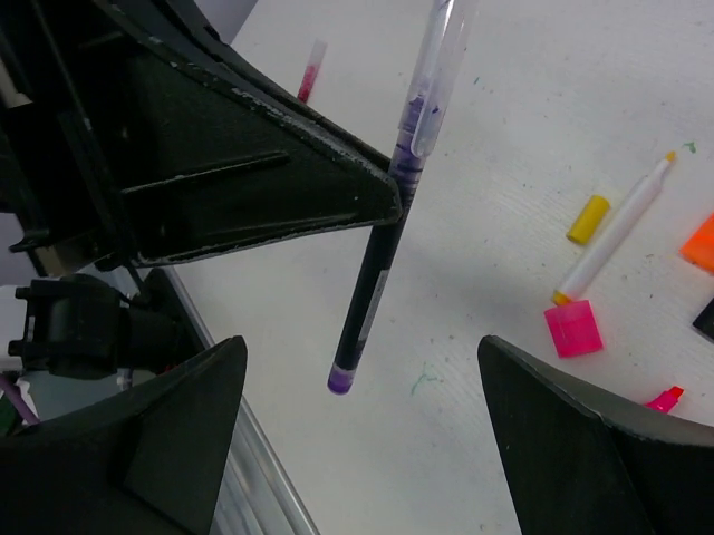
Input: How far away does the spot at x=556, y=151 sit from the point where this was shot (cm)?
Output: Approximately 30.1 cm.
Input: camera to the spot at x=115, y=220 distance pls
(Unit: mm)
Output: Approximately 130 mm.
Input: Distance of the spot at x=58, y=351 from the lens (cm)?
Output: Approximately 35.4 cm.
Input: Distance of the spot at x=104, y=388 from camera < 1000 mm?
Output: Yes.
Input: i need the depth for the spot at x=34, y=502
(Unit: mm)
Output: Approximately 55 mm.
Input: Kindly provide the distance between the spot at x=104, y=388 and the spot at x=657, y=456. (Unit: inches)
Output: Approximately 25.1 in.
